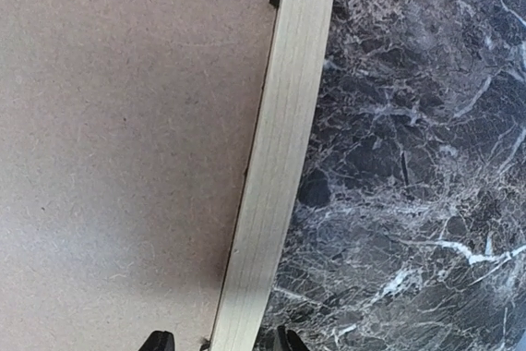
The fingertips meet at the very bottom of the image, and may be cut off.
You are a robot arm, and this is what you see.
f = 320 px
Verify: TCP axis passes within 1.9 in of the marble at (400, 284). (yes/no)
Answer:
no
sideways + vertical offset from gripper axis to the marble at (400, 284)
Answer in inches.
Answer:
right 3.9, down 1.2
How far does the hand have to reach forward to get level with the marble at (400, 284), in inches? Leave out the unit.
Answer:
2.1
